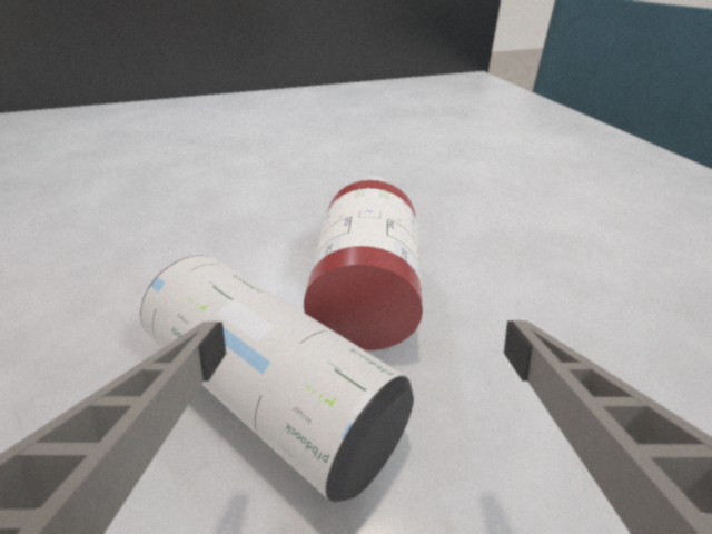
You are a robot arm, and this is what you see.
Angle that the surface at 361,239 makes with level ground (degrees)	4 degrees
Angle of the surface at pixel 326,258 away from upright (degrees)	51 degrees
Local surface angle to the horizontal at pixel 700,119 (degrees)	90 degrees
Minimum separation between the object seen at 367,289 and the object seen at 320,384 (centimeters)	0.5 cm
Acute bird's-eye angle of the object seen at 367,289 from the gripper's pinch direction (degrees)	86 degrees
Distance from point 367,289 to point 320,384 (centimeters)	6.1 cm
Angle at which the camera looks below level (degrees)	38 degrees
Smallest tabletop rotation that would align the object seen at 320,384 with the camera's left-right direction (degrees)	39 degrees
